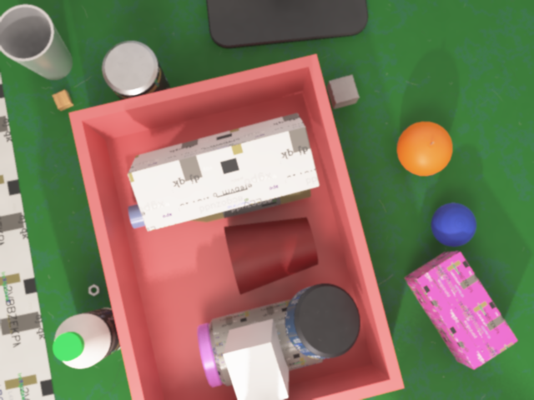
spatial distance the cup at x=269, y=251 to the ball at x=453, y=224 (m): 0.236
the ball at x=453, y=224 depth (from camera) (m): 0.814
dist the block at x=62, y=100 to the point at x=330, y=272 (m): 0.426
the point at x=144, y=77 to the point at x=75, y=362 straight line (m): 0.335
